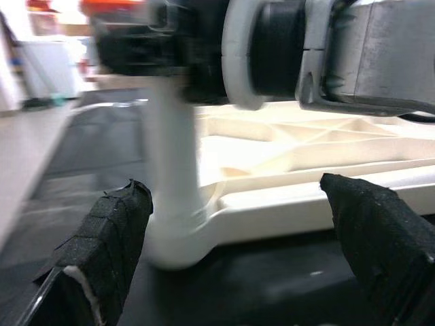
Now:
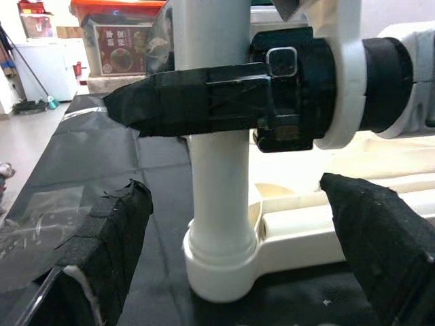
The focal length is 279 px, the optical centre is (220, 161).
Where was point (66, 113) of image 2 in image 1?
[72, 108]
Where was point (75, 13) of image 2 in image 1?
[85, 12]
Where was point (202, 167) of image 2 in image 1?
moved
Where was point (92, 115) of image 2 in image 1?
[99, 110]
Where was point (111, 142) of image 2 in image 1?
[118, 135]
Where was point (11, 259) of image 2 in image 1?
[30, 236]
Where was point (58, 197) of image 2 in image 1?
[69, 183]
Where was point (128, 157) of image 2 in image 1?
[134, 149]
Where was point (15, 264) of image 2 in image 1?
[33, 240]
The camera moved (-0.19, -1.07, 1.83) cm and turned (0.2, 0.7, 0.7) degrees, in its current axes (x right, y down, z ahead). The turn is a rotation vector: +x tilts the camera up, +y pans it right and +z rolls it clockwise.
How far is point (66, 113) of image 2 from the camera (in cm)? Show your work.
Same point in image 1: (72, 108)
Lens distortion: small
Without the rotation = (72, 108) rotated by (-0.2, -0.7, -0.7) degrees = (67, 111)
Shift in y = 111 - 113 = -2 px, too small to triangulate
Estimated depth ≈ 64.6 cm
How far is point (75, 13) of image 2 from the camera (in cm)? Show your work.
Same point in image 1: (85, 12)
Lens distortion: small
Without the rotation = (85, 12) rotated by (-0.2, -0.7, -0.7) degrees = (79, 14)
Shift in x = 79 - 75 = 4 px, too small to triangulate
Estimated depth ≈ 102.1 cm
